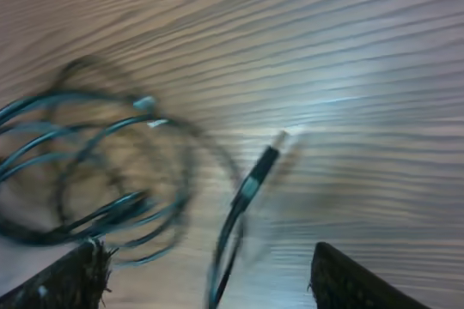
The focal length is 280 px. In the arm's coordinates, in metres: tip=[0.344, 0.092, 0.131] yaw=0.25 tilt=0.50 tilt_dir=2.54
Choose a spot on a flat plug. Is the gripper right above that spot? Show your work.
Flat plug: pixel (260, 168)
Going straight down, the gripper lands at: (272, 187)
Offset right in the image: about -0.010 m
Offset up in the image: about 0.015 m
Image right, in the arm's axes = (cos(yaw), sin(yaw)) = (cos(0.25), sin(0.25)) = (0.969, 0.247)
Image up, in the arm's axes = (-sin(yaw), cos(yaw)) = (-0.247, 0.969)
Move = offset right * image right + offset up * image up = -0.010 * (0.969, 0.247) + 0.015 * (-0.247, 0.969) = (-0.013, 0.012) m
Target = tip + move = (0.344, 0.092) + (-0.013, 0.012) = (0.331, 0.104) m
Length of the move = sqrt((-0.013)^2 + 0.012^2) = 0.018 m
Lined up (within 0.02 m)? 0.018 < 0.02, so yes
